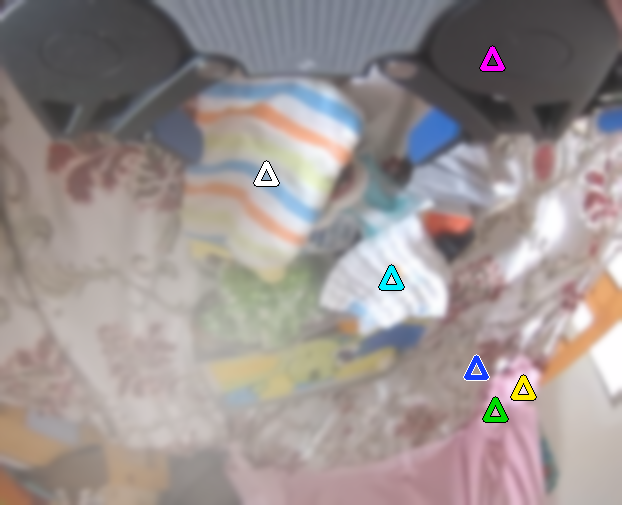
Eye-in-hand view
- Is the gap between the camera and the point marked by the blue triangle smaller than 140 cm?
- yes
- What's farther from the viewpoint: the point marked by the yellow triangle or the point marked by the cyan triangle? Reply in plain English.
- The point marked by the yellow triangle is deeper.
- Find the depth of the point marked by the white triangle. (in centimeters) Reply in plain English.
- 22.6 cm.
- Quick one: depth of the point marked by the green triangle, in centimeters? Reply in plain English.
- Roughly 85.3 cm from the viewpoint.
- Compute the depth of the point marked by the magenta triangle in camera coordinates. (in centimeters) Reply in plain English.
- It's about 4.6 cm away.
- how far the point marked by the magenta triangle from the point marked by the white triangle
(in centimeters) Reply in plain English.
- About 19.4 cm, straight-line.
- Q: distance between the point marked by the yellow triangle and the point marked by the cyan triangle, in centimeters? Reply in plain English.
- Looks like 83.4 cm.
